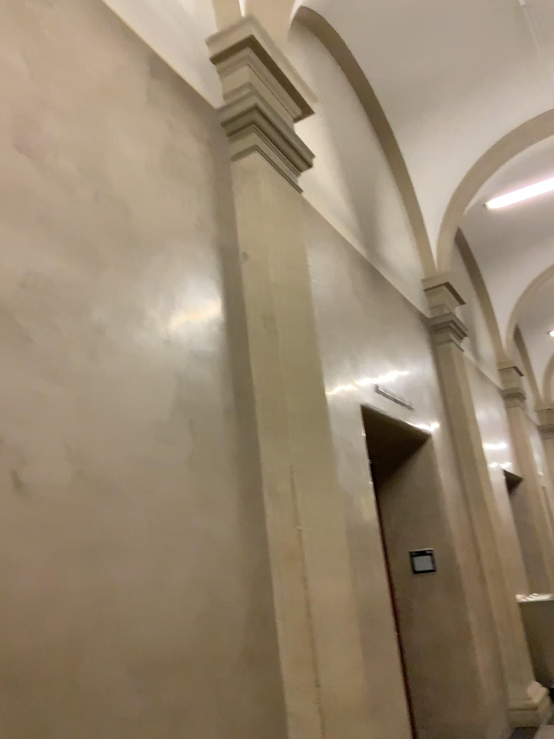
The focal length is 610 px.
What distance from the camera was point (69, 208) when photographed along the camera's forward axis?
2.34m

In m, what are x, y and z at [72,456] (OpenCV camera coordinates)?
(-0.68, 0.31, 2.04)

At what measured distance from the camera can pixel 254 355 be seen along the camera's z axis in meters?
3.17

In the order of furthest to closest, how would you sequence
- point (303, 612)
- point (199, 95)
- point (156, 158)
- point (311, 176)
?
1. point (311, 176)
2. point (199, 95)
3. point (156, 158)
4. point (303, 612)

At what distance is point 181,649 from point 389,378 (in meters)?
2.91

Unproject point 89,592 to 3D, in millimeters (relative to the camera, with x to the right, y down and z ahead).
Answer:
(-595, 735, 1960)

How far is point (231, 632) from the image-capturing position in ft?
8.40

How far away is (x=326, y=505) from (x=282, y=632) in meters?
0.61

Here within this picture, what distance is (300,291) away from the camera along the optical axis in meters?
3.54

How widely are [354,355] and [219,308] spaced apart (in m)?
1.89

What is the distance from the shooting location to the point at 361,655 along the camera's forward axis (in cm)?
349

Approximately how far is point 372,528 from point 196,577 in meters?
1.79

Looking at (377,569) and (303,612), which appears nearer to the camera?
(303,612)

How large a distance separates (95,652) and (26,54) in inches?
84.5

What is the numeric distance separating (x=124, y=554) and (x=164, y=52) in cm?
260

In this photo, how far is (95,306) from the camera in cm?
232

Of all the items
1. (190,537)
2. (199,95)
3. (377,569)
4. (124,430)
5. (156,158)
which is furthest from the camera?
(377,569)

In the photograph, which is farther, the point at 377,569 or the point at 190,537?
the point at 377,569

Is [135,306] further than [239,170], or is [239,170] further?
[239,170]

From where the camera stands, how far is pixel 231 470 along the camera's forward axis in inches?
114

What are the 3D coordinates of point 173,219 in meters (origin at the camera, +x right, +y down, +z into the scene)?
(-0.50, -0.69, 2.96)

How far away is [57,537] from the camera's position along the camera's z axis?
1909 millimetres

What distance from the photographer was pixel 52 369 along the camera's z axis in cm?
205
